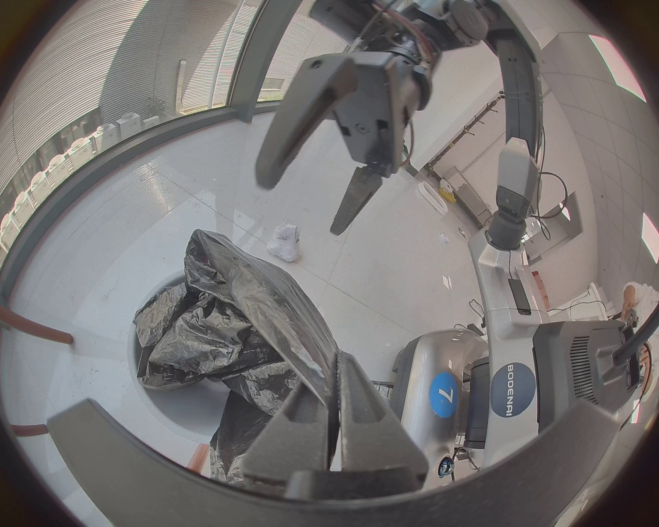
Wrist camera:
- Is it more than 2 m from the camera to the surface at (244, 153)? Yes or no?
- no
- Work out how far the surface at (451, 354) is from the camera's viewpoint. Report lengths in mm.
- That's 360 mm.
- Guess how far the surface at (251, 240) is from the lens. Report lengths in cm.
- Roughly 52.6 cm from the viewpoint.
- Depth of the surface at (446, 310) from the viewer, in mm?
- Its depth is about 912 mm.
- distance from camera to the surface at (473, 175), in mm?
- Estimated at 2604 mm.
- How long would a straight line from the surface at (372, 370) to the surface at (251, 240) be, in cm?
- 56.5 cm
